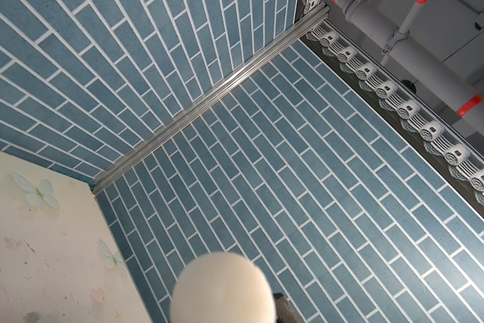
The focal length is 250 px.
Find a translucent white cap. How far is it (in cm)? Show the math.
Location: (222, 298)
Endpoints: (170, 316), (275, 316)
Size in the image = 275 - 170 = 105 px
Real size: about 2.6 cm
Distance = focal length * real size / size in the image = 250 * 2.6 / 105 = 6.2 cm
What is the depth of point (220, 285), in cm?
6.5
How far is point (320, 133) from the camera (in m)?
0.728
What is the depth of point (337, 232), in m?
0.659
